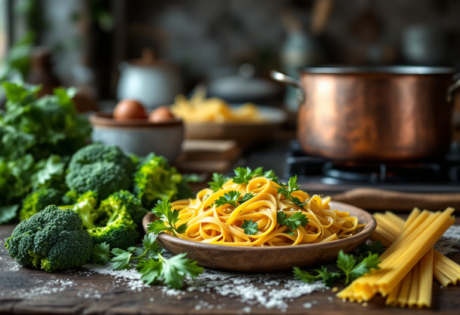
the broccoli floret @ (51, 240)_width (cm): 8.9
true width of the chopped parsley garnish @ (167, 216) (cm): 3.9
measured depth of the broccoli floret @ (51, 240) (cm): 80.5
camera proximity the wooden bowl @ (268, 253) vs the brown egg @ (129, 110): wooden bowl
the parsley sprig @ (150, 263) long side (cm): 10.9
